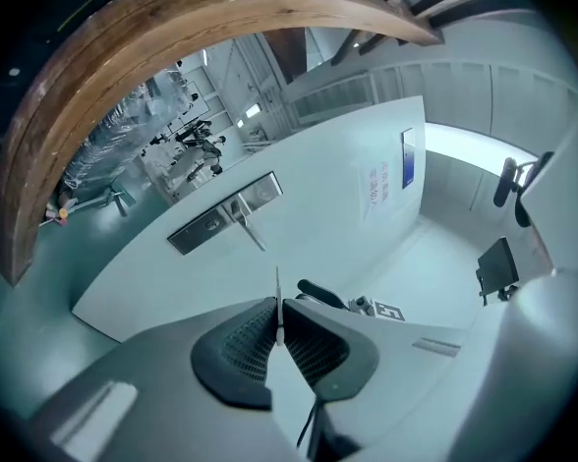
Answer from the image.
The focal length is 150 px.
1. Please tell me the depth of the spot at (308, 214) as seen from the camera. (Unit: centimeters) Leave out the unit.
47.0
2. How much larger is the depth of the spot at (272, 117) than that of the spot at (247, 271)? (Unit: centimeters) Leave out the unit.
221.8
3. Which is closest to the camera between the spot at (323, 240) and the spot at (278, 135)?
spot at (323, 240)
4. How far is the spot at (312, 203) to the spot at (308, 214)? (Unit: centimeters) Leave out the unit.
3.7
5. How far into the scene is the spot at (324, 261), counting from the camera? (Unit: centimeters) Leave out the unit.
63.0
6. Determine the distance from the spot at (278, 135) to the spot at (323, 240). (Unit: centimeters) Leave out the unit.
342.9
